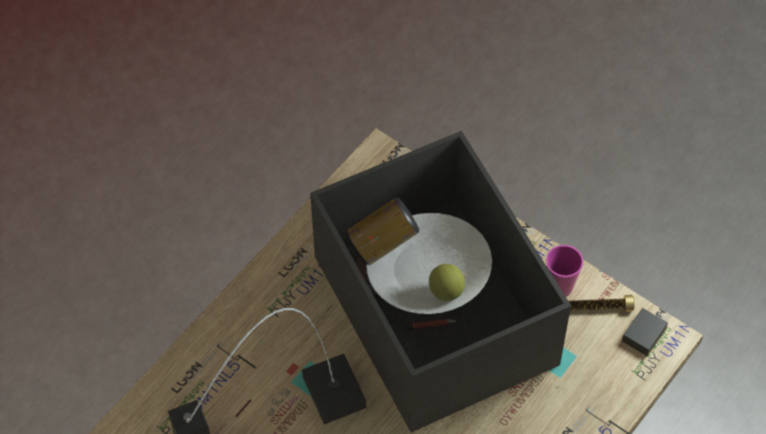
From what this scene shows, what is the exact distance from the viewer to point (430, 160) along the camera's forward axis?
310.3 cm

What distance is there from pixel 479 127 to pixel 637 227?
1.485 feet

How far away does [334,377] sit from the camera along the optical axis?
9.963 feet

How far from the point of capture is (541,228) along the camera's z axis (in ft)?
12.997

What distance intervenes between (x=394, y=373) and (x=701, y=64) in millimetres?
1602

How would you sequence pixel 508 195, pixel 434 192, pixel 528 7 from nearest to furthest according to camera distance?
pixel 434 192 → pixel 508 195 → pixel 528 7

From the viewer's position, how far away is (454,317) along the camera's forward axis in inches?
123.37

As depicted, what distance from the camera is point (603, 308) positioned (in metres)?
3.146

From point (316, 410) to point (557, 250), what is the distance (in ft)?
1.714

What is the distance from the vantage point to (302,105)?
414.7 cm

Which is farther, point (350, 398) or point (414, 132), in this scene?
point (414, 132)

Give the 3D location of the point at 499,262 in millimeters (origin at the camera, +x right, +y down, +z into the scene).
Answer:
(215, 84, 3153)

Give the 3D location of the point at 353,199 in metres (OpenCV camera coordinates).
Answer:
(-0.053, -0.032, 3.088)

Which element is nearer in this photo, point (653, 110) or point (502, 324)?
point (502, 324)

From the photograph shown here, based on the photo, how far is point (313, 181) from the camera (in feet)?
13.227

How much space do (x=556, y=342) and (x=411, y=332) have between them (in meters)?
0.280

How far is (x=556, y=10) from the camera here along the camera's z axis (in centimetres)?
429.9

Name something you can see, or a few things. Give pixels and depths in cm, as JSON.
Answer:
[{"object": "pen", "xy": [430, 324], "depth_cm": 311.6}, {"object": "plate", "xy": [425, 254], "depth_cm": 305.4}]
